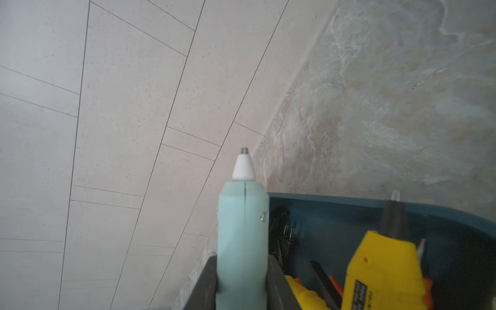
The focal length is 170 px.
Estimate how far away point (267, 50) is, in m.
0.314
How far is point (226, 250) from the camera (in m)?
0.073
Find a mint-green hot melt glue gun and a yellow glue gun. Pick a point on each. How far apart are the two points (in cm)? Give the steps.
Mint-green hot melt glue gun: at (243, 220), depth ≈ 7.3 cm
Yellow glue gun: at (381, 268), depth ≈ 9.2 cm
Gap in the image plane ≈ 8.0 cm
Depth gap = 9.2 - 7.3 = 1.9 cm
Distance = √(gap in the image plane² + depth gap²) = √(8.0² + 1.9²) = 8.2 cm
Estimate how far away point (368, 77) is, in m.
0.218
